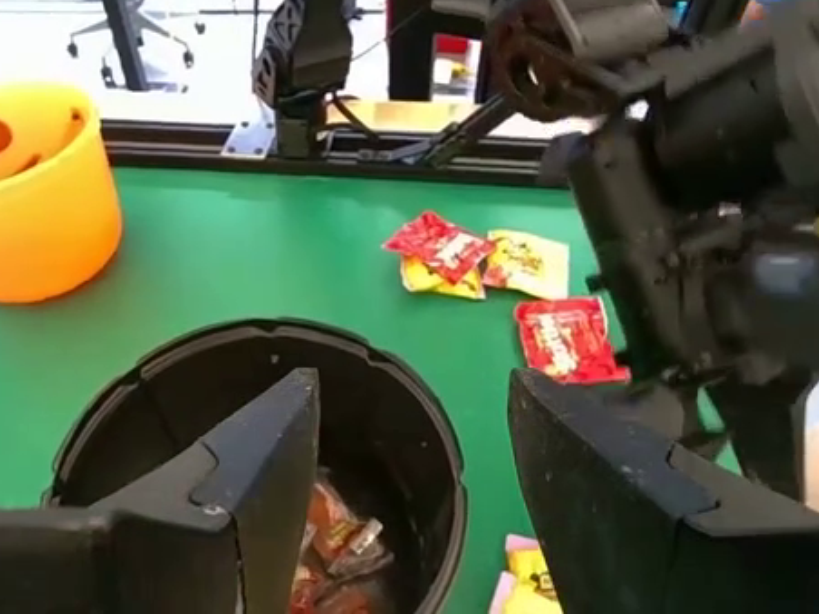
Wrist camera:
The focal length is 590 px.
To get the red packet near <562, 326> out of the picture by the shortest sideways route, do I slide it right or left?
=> Right.
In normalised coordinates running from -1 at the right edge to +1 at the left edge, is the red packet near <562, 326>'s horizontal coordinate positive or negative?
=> Negative.
